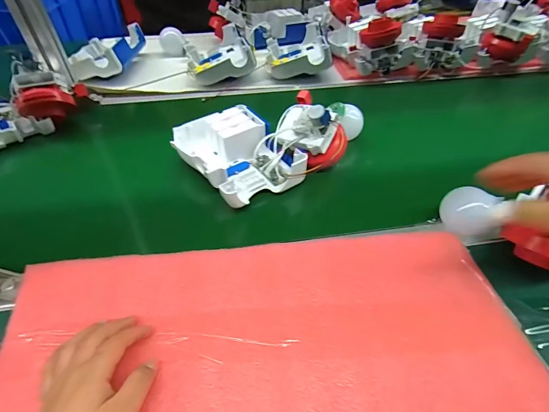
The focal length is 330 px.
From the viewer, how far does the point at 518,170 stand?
27.1 centimetres

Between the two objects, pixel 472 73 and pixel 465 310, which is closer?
pixel 465 310

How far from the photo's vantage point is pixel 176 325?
0.338 m

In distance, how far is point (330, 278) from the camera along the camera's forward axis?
0.372 m

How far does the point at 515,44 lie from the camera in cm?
72.4

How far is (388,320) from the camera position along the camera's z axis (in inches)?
13.41

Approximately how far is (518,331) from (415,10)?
0.809 meters

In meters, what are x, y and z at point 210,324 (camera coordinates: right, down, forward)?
(-0.066, 0.122, 0.341)

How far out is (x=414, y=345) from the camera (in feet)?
1.061

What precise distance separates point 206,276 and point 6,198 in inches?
17.27

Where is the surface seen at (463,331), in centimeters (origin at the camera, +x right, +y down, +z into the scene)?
(18.9, 12.6, 33.0)

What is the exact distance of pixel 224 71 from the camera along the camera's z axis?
701 mm

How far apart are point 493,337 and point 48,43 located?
775 mm

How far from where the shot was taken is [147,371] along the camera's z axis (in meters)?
0.286

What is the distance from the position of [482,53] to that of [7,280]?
96.3 cm

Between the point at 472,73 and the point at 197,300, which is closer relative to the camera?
the point at 197,300

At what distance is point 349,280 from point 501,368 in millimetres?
158

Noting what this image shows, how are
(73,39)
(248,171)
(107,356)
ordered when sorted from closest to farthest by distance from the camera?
(107,356) → (248,171) → (73,39)

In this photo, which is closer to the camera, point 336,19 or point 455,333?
point 455,333

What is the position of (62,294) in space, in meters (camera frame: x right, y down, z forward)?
(-0.231, 0.096, 0.360)

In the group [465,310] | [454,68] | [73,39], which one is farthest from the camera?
[73,39]

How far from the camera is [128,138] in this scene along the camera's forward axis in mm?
752

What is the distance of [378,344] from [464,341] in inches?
3.29
